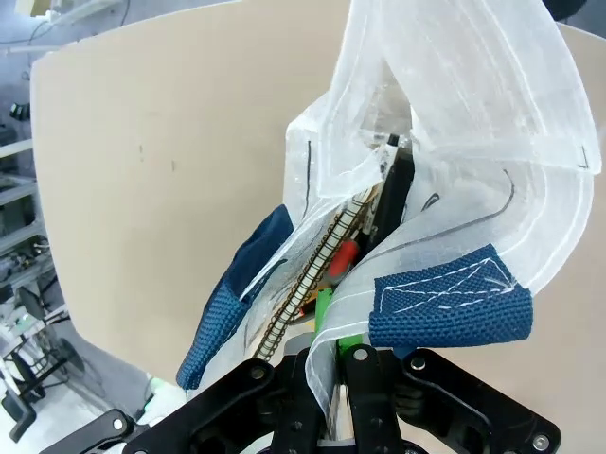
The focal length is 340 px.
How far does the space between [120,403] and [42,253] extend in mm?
1579

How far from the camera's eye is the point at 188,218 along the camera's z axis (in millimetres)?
408

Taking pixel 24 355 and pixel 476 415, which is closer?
pixel 476 415

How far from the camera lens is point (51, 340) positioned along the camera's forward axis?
2.67 m

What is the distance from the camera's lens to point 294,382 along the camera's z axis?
97mm

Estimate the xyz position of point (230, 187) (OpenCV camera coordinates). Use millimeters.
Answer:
(-82, -51, 374)

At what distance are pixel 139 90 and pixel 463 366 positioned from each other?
0.52m

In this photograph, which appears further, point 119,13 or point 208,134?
point 119,13

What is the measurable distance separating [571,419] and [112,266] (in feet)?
2.48

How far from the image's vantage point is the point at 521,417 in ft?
0.22

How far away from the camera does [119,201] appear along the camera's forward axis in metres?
0.44

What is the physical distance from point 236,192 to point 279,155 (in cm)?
6.9

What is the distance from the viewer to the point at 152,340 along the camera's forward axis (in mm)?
530

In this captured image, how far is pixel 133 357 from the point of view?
0.58 metres

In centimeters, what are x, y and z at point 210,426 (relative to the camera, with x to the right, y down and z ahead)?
(-2.5, 5.3, 8.1)

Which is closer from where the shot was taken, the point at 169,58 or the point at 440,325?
the point at 440,325

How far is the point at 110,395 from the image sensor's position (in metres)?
2.58

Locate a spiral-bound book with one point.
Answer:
(317, 266)
